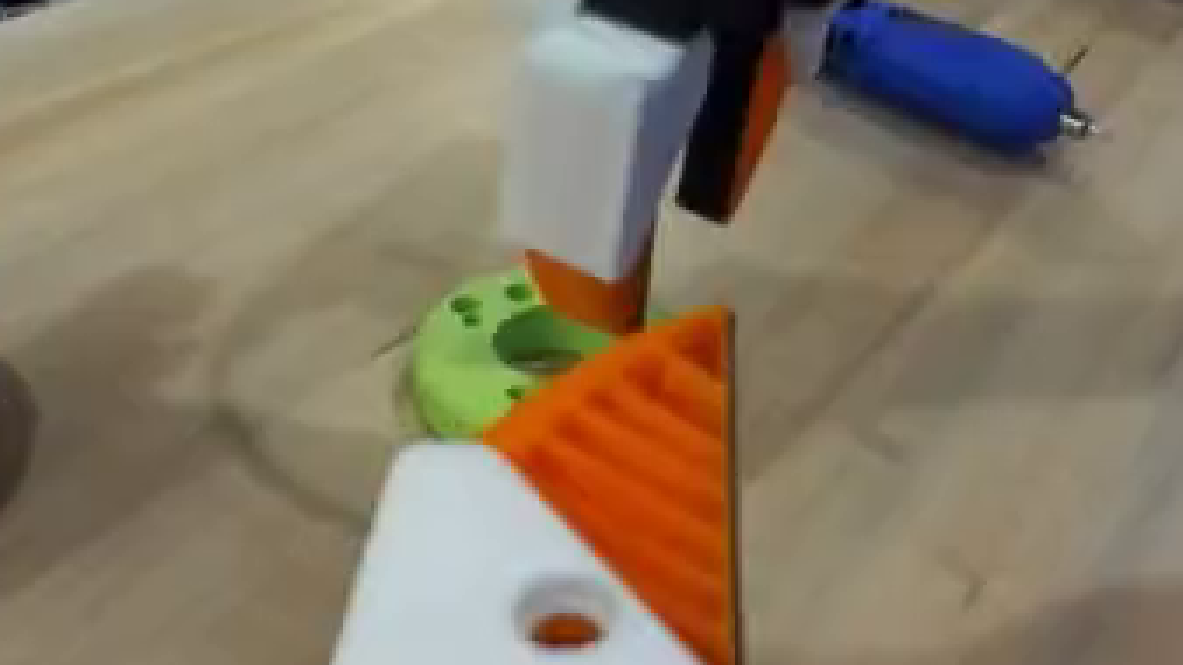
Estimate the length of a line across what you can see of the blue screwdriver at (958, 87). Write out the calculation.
Actual size ≈ 4.7 cm
Opposite edges: (942, 129), (981, 31)
Apparent size = sqrt((981 - 942)^2 + (129 - 31)^2) = 105 px
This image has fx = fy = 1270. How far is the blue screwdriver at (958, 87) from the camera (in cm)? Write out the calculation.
Distance = focal length * actual size / apparent size = 1270 * 4.7 / 105 = 56.8 cm
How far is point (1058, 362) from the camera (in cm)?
46.7
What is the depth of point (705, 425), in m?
0.18
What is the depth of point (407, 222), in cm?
50.8
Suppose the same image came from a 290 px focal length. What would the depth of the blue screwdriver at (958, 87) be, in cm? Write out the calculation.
Distance = focal length * actual size / apparent size = 290 * 4.7 / 105 = 13.0 cm
